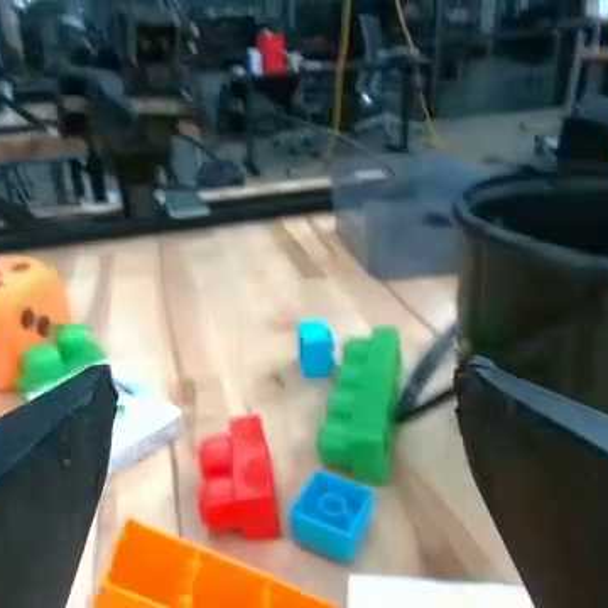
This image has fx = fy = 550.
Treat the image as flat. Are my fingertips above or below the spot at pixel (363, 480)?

In the image, the fingertips are above the spot at pixel (363, 480).

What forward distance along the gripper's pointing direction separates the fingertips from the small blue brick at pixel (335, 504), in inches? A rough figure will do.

Something like 5 inches.

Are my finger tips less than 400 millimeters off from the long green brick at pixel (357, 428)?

yes

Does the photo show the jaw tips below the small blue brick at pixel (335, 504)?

No.

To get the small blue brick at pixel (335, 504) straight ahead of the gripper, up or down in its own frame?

Go down.

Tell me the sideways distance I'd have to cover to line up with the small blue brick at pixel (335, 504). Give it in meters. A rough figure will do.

Just about 0.03 meters right.

